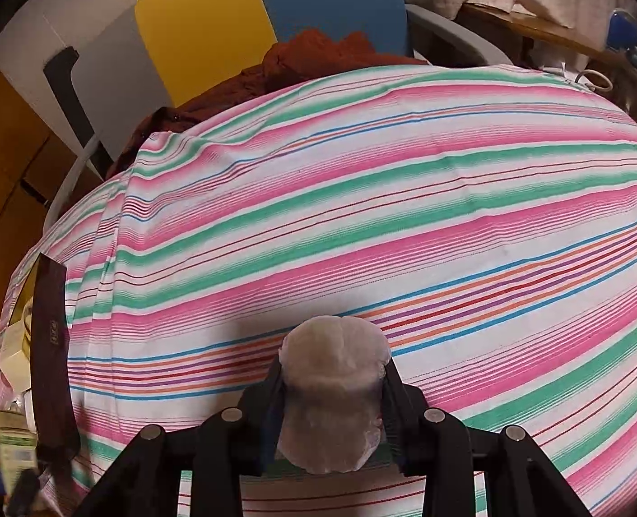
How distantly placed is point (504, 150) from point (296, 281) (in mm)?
206

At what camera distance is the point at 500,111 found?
0.690 feet

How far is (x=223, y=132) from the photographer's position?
0.289 meters

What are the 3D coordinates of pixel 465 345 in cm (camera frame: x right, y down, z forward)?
(8.1, 4.6, 13.2)

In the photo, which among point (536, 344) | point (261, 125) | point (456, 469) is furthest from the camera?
point (261, 125)

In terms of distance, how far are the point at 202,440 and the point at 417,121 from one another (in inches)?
10.61

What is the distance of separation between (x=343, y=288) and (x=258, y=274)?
0.198 ft

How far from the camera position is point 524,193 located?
165mm

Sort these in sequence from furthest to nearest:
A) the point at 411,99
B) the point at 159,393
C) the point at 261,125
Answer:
the point at 261,125, the point at 411,99, the point at 159,393

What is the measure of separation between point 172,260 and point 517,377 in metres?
0.265

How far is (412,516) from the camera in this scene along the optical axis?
0.090 meters

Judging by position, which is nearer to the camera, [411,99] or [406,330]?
[406,330]

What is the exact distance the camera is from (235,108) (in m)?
0.314

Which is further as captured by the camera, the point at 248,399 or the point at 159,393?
the point at 159,393

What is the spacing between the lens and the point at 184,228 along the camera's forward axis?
0.230 metres

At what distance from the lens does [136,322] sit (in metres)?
0.194

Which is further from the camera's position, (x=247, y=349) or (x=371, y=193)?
(x=371, y=193)

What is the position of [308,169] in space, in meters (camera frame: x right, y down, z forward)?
(-0.009, -0.074, 0.223)

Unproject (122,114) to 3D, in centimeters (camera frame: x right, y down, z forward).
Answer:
(-69.3, -53.3, 70.2)

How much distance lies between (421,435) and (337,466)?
43mm

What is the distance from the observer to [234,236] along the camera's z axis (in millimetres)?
210

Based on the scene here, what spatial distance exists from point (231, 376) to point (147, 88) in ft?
3.132

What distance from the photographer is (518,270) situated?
0.463 ft
